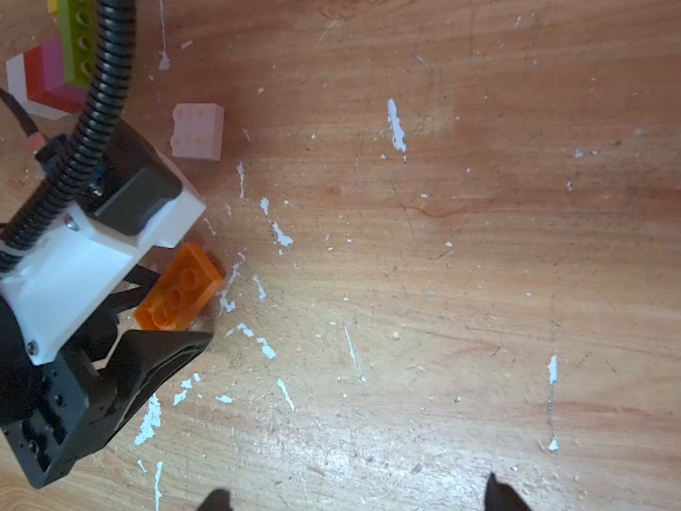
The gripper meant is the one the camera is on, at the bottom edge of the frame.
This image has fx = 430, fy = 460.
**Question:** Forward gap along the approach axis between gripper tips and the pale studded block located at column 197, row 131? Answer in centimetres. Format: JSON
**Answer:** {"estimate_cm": 22.2}

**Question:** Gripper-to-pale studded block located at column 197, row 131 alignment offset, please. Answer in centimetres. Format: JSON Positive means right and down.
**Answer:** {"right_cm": -10.8, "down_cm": -3.5}

